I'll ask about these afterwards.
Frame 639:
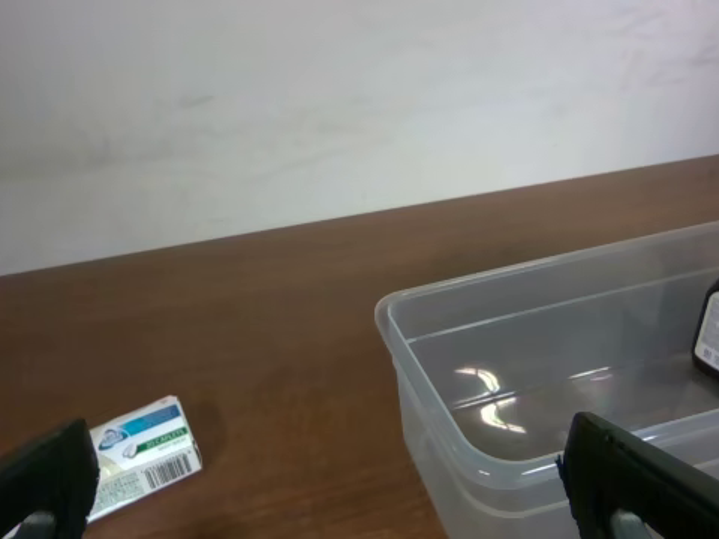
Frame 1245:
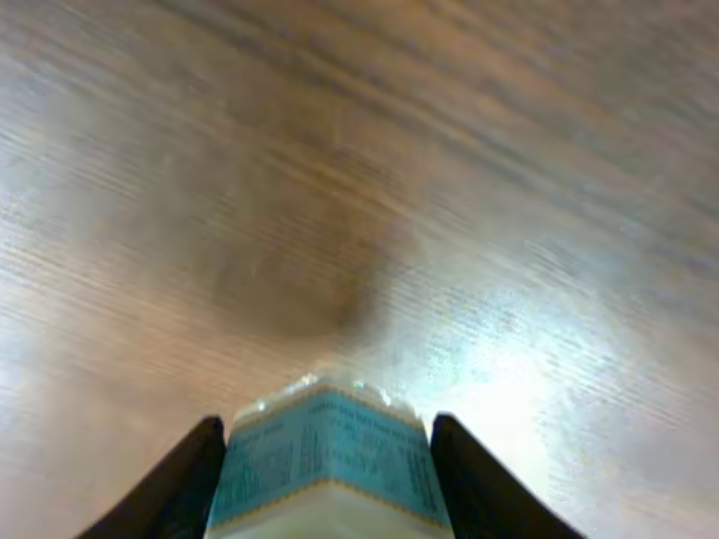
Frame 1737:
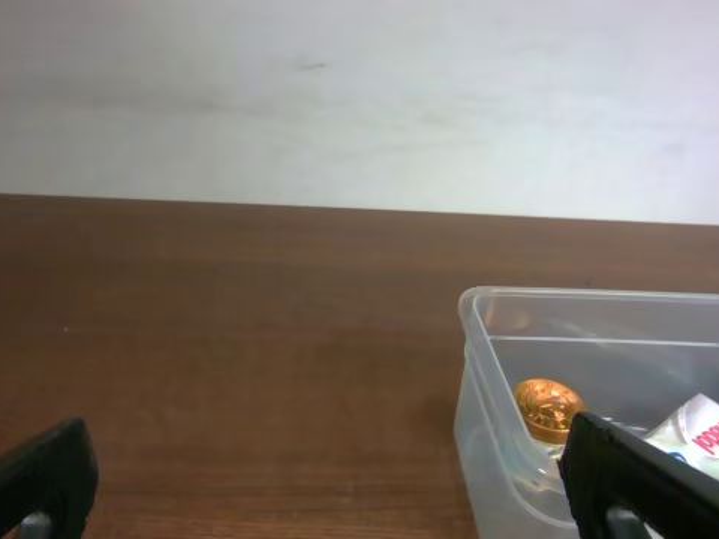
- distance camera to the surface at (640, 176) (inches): 24
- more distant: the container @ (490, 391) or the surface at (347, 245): surface at (347, 245)
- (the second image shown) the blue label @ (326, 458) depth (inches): 3
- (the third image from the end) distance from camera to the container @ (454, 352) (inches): 12
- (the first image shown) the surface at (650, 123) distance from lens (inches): 27
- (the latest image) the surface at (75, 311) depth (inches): 16
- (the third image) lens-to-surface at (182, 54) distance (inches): 21
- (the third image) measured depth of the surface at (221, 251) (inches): 20
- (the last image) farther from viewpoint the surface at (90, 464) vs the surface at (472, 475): surface at (472, 475)
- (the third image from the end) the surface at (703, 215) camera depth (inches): 22
